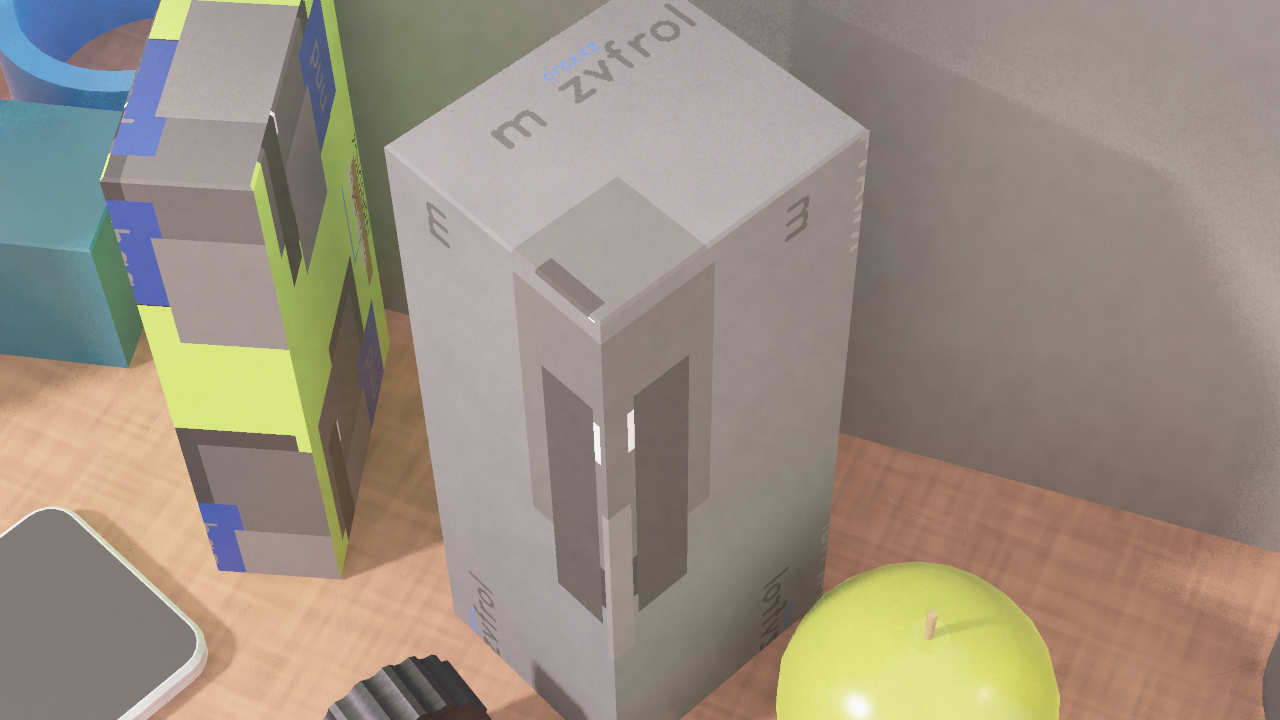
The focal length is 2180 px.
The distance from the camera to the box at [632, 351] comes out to 44.8 centimetres.
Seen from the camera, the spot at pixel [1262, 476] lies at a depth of 59.9 centimetres.
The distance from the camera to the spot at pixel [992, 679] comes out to 52.8 centimetres.
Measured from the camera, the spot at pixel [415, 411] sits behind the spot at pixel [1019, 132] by 12.6 centimetres.
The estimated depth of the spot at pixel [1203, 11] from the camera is 48.4 centimetres.
